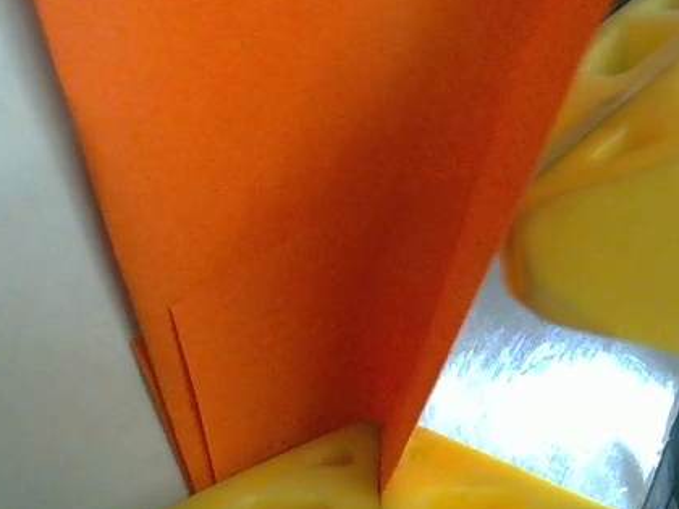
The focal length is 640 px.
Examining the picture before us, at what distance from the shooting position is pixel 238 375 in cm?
7.9

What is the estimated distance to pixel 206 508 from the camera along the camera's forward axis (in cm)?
7.1

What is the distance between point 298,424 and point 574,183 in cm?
4.9

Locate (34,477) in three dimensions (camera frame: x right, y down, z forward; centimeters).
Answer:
(-3.0, 2.2, 6.5)

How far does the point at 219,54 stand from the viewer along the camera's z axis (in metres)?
0.07

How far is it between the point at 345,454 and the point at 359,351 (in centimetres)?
1.4

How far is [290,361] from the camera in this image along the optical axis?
8.4cm

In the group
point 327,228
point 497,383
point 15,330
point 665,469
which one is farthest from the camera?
point 665,469

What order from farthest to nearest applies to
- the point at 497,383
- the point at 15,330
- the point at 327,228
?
the point at 497,383, the point at 327,228, the point at 15,330

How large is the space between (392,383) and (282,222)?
3.0 cm

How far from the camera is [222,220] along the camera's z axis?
7.3cm

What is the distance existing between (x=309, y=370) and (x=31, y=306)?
0.119 ft

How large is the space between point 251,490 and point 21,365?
28 mm

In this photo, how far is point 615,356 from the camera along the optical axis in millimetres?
198

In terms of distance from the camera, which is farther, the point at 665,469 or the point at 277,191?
the point at 665,469

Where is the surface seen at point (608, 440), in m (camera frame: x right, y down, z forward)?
(0.085, 0.059, 0.200)

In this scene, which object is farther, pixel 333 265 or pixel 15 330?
pixel 333 265

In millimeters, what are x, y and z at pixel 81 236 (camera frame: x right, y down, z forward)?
(-26, -2, 66)

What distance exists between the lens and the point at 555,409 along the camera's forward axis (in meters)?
0.16

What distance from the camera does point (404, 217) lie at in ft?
0.28

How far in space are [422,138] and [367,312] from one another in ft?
0.08

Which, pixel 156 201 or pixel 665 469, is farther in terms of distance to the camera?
pixel 665 469

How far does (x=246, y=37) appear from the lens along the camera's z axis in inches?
2.76
